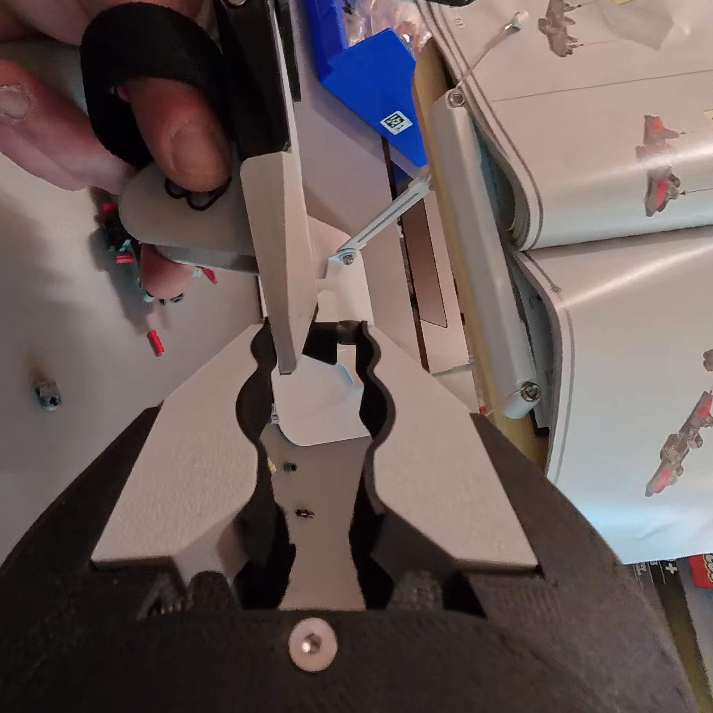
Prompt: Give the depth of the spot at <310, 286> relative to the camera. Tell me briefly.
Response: It's about 5.1 inches away.

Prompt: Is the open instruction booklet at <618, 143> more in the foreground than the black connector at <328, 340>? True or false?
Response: false

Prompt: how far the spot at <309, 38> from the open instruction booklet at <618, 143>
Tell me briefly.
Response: Around 16.9 inches.

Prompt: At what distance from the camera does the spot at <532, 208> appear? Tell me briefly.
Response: Roughly 9.3 inches from the viewpoint.

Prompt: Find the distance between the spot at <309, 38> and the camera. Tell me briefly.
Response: The depth is 20.1 inches.

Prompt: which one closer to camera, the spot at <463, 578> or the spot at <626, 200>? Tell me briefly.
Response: Looks like the spot at <463, 578>.

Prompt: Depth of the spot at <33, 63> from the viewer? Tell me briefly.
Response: It's roughly 4.8 inches from the lens.

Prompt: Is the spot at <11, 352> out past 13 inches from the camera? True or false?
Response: false

